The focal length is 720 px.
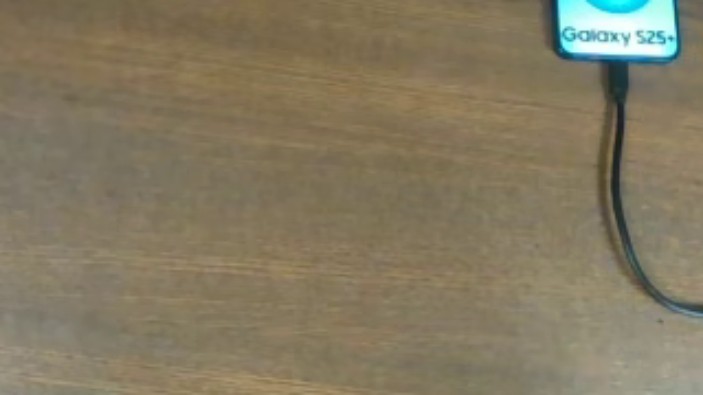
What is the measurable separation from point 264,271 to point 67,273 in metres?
0.098

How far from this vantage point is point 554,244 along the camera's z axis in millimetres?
389

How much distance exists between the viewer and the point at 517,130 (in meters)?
0.401

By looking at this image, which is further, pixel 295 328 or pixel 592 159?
pixel 592 159

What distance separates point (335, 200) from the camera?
385mm

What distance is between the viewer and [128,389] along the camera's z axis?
1.174 feet

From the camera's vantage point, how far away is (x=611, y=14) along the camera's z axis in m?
0.411

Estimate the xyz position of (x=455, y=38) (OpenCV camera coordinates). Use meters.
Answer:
(0.061, -0.091, 0.409)

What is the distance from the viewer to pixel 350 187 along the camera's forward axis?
0.387 meters

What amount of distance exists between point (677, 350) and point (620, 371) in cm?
3.6

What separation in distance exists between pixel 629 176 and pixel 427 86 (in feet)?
0.417

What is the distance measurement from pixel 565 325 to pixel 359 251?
0.120 metres

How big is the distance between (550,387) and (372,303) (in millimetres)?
106

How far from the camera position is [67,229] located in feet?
1.218

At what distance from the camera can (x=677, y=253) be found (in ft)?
1.292

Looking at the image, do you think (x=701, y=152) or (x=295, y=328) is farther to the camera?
(x=701, y=152)

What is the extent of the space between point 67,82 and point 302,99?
0.123m

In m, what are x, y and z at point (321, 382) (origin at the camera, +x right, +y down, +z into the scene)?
(-0.015, 0.095, 0.365)

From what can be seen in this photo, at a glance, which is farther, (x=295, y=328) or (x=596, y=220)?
(x=596, y=220)

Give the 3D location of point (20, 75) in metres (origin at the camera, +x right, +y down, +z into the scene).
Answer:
(-0.172, -0.063, 0.385)

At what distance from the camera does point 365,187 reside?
0.387m
